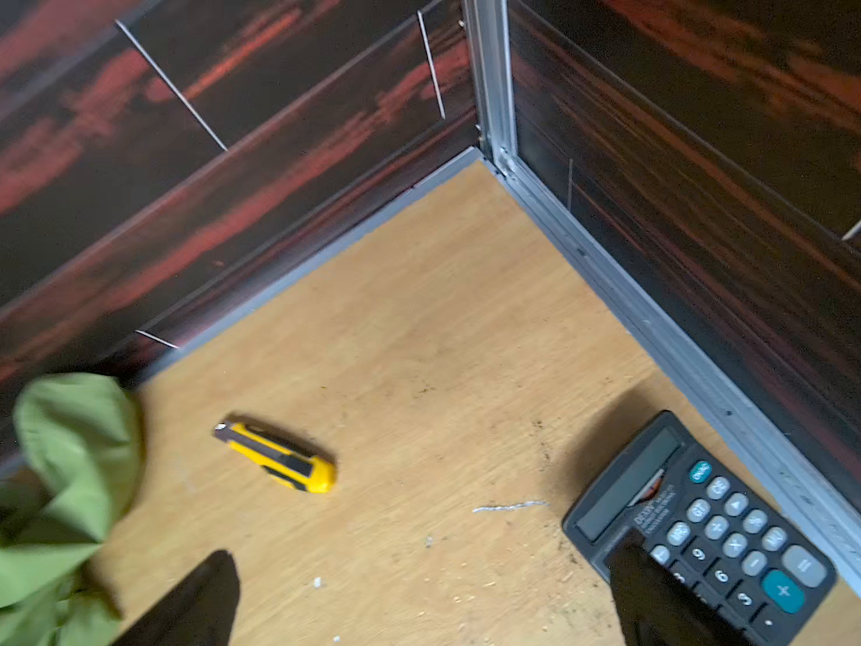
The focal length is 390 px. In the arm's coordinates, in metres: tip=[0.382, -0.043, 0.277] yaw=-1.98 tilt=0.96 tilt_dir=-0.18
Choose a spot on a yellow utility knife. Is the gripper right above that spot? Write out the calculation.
Yellow utility knife: at (291, 463)
Going straight down, the gripper lands at: (514, 553)
Error right in the picture ≈ -0.208 m
Error up in the picture ≈ 0.074 m
Picture right, in the arm's axes = (cos(yaw), sin(yaw)) = (cos(-1.98), sin(-1.98)) = (-0.398, -0.917)
Picture up, in the arm's axes = (-sin(yaw), cos(yaw)) = (0.917, -0.398)
Move = error right * picture right + error up * picture up = -0.208 * (-0.398, -0.917) + 0.074 * (0.917, -0.398) = (0.151, 0.161) m
Goal = tip + move = (0.382, -0.043) + (0.151, 0.161) = (0.533, 0.118) m
Length of the move = sqrt(0.151^2 + 0.161^2) = 0.221 m
Lined up (within 0.02 m)? 0.221 >= 0.02, so no
